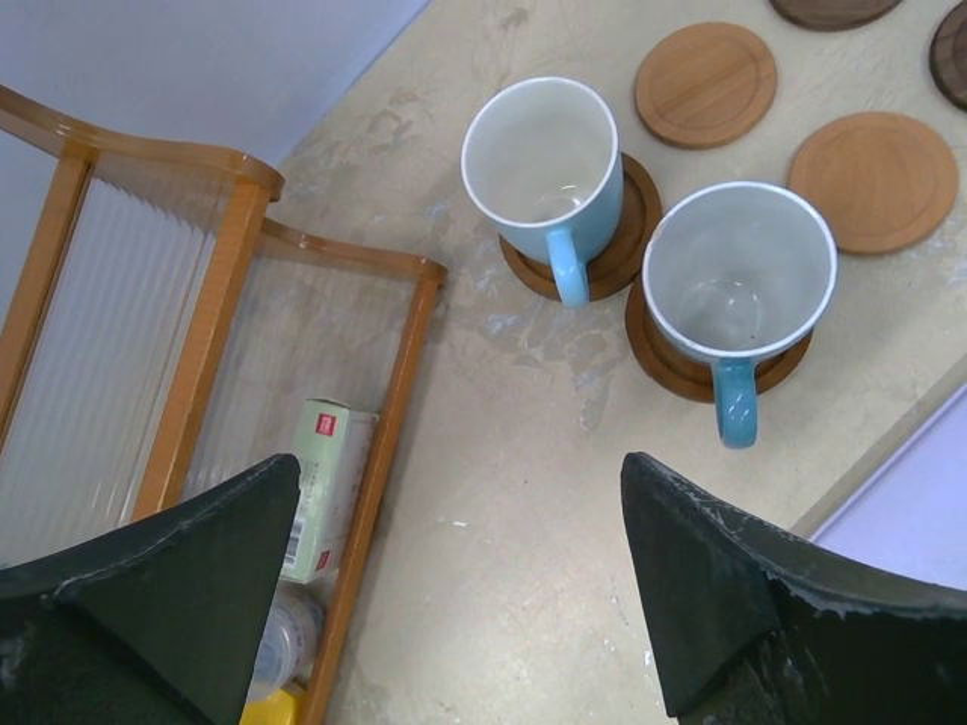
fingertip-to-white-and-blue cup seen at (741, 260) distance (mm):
251
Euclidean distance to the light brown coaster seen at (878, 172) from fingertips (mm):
344
